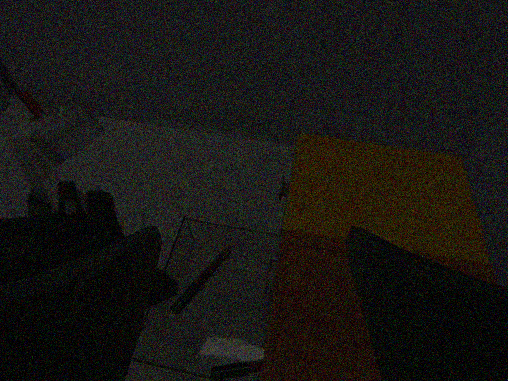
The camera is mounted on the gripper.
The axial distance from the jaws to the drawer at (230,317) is 10 centimeters.
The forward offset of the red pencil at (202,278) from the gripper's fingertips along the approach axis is 9 centimeters.
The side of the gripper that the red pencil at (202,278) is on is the left.
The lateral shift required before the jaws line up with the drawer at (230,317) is 4 centimeters left.
